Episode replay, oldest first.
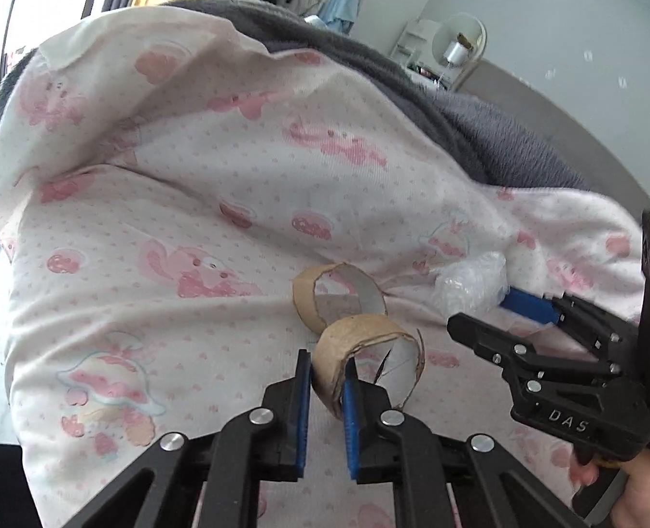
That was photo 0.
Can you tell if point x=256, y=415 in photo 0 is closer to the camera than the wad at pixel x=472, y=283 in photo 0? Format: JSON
{"answer": true}
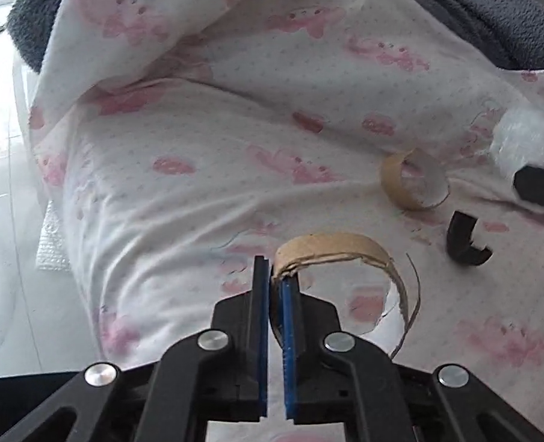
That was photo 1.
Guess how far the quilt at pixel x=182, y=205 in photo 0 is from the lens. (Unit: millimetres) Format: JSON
{"answer_mm": 203}
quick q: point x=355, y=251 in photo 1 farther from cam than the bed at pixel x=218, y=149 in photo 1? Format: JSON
{"answer": false}
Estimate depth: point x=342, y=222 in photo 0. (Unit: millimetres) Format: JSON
{"answer_mm": 207}
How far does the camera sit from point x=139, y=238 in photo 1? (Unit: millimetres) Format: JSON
{"answer_mm": 210}
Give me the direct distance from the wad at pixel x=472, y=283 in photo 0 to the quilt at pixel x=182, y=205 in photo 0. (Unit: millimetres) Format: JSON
{"answer_mm": 205}
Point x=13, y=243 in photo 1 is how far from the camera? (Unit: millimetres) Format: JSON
{"answer_mm": 615}
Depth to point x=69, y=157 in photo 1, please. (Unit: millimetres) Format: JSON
{"answer_mm": 287}
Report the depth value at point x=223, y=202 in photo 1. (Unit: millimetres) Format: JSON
{"answer_mm": 223}
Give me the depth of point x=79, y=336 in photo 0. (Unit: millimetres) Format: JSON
{"answer_mm": 103}
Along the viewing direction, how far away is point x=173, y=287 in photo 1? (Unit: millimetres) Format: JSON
{"answer_mm": 196}
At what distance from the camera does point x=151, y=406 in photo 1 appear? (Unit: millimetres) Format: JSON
{"answer_mm": 62}
